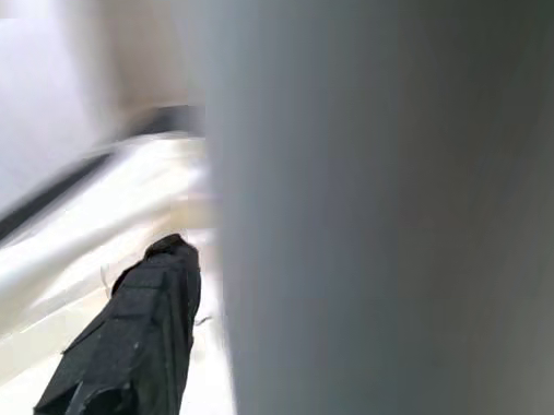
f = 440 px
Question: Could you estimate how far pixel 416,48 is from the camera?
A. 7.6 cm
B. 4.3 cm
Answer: B

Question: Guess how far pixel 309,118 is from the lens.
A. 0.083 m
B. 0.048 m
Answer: B

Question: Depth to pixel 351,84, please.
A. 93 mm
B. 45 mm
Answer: B

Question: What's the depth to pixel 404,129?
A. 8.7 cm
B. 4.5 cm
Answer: B

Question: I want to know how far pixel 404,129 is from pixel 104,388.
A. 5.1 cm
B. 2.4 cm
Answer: A

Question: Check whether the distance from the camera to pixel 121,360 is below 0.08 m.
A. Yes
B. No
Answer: A

